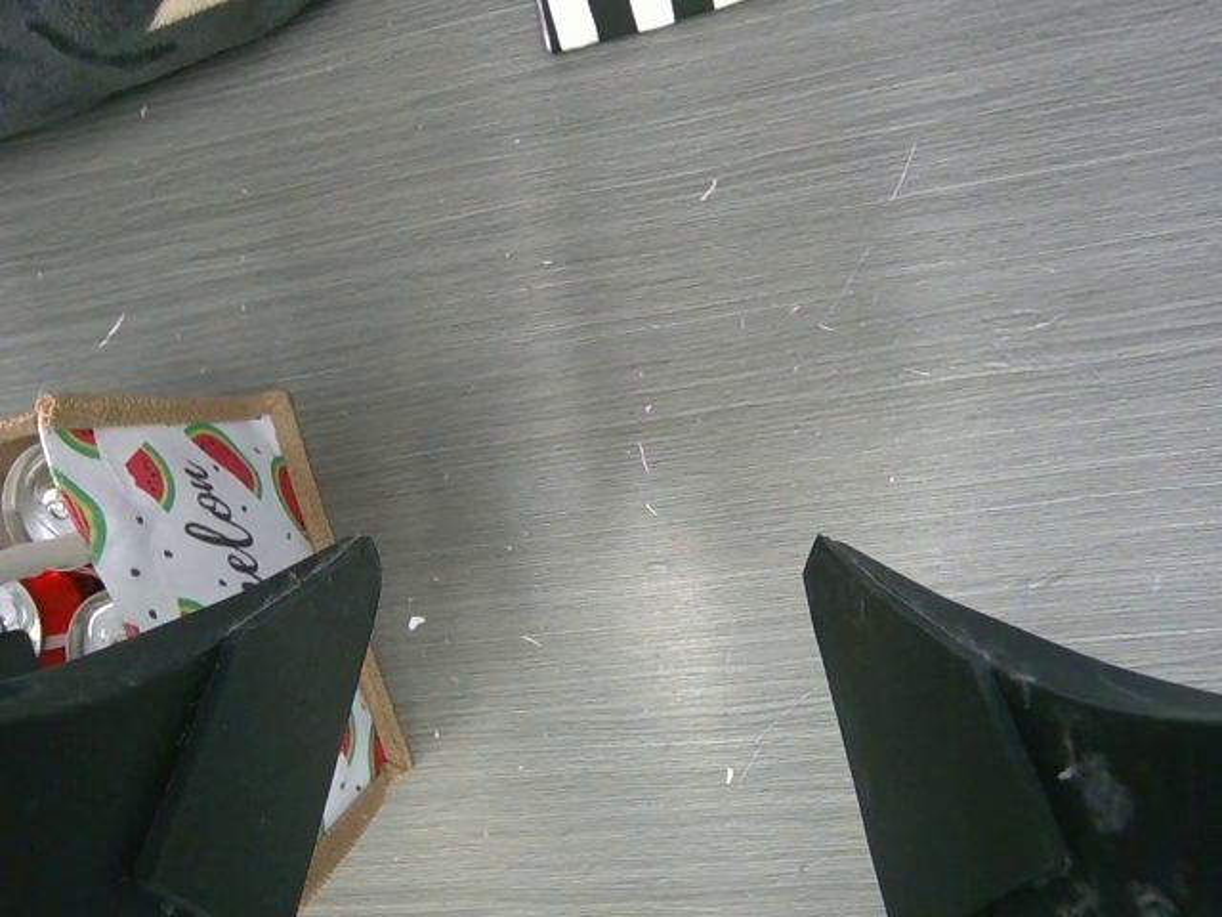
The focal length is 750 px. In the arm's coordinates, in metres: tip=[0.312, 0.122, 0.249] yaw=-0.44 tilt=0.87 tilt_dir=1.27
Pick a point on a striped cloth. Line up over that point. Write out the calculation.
Striped cloth: at (566, 37)
Going straight down, the gripper lands at: (670, 496)
Offset right in the picture ≈ -0.048 m
Offset up in the picture ≈ 0.225 m
Picture right, in the arm's axes = (cos(yaw), sin(yaw)) = (cos(-0.44), sin(-0.44)) = (0.905, -0.426)
Picture up, in the arm's axes = (-sin(yaw), cos(yaw)) = (0.426, 0.905)
Move = offset right × picture right + offset up × picture up = -0.048 × (0.905, -0.426) + 0.225 × (0.426, 0.905) = (0.052, 0.224) m
Target = tip + move = (0.312, 0.122) + (0.052, 0.224) = (0.364, 0.346) m
Length of the move = √(0.052² + 0.224²) = 0.230 m
Lined up to begin with (within 0.02 m)? 0.230 ≥ 0.02, so no
